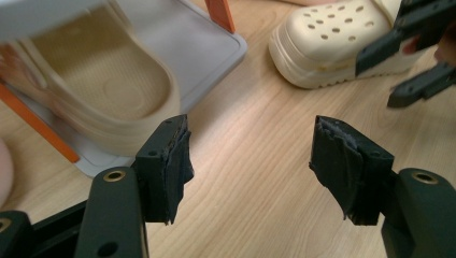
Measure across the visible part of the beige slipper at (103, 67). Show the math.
Physical size ~ 8.8 cm
Opposite edges: (55, 112), (135, 39)
Size in the image = sqrt((135 - 55)**2 + (112 - 39)**2) = 108 px
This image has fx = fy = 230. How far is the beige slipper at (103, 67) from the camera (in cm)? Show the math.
Distance from the camera = focal length * physical size / size in the image = 230 * 8.8 / 108 = 18.7 cm
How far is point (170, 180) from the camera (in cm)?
7.9
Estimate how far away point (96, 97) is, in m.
0.196
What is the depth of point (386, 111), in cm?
32.4
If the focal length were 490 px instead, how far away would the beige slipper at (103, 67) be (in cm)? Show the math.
Distance from the camera = focal length * physical size / size in the image = 490 * 8.8 / 108 = 39.9 cm
